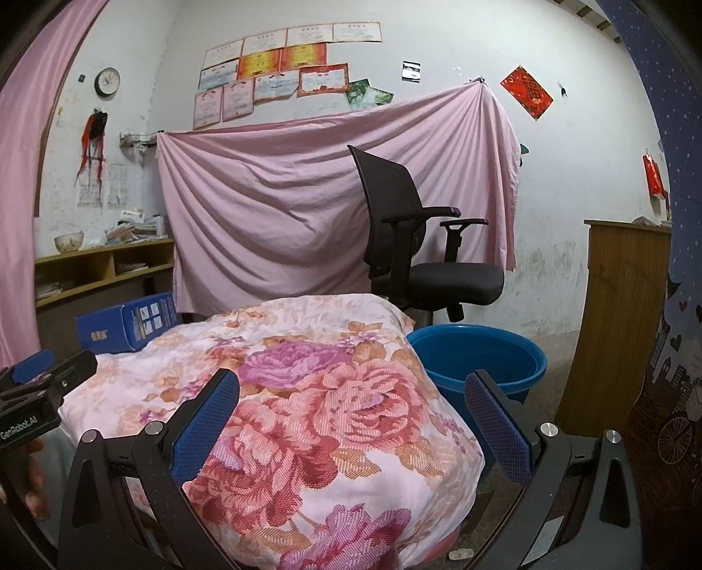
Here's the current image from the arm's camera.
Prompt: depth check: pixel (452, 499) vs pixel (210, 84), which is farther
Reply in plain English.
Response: Between pixel (452, 499) and pixel (210, 84), the object deeper in the scene is pixel (210, 84).

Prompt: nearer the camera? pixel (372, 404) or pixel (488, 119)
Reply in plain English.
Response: Of pixel (488, 119) and pixel (372, 404), the one nearer the lens is pixel (372, 404).

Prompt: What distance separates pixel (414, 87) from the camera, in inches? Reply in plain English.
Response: The distance from the camera to pixel (414, 87) comes out to 44.0 in.

